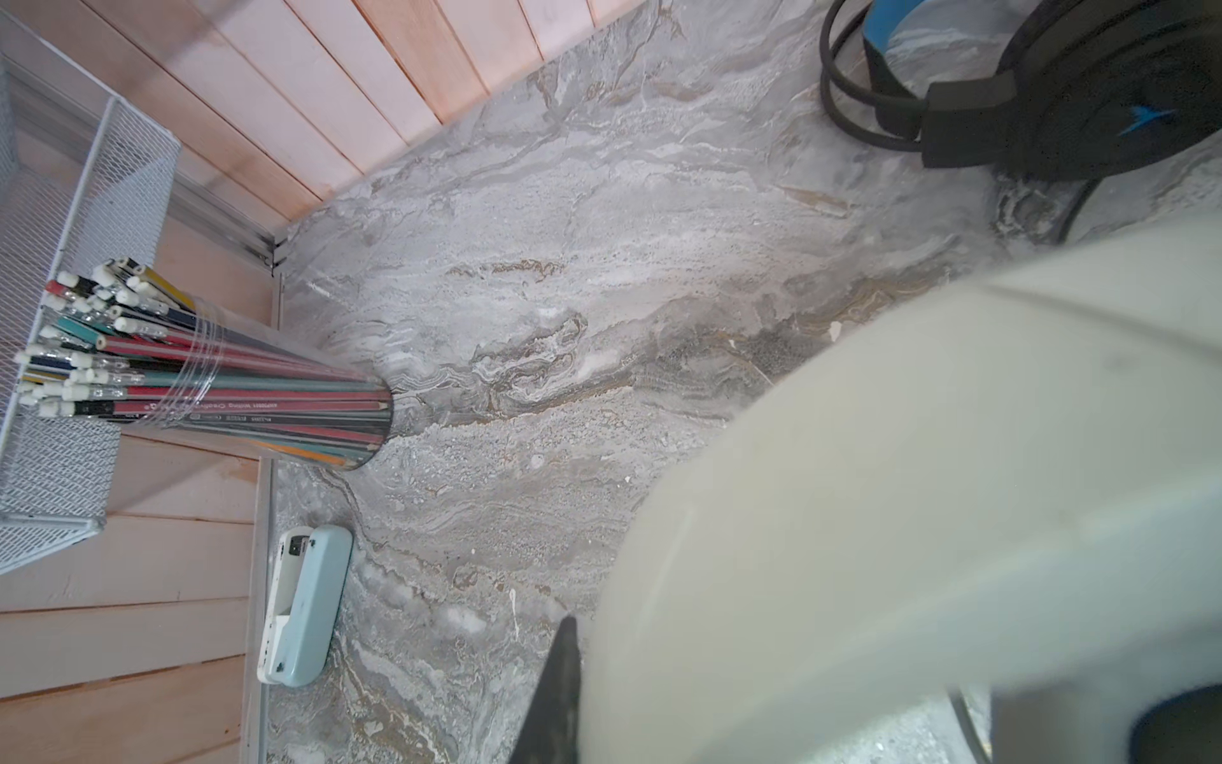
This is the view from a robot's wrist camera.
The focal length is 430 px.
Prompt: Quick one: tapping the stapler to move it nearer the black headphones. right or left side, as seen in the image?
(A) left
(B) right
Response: A

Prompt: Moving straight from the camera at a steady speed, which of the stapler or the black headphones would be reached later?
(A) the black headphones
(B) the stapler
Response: B

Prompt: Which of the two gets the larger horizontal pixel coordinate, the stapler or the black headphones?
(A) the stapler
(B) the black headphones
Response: B

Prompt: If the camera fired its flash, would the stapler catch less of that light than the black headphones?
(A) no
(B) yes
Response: B

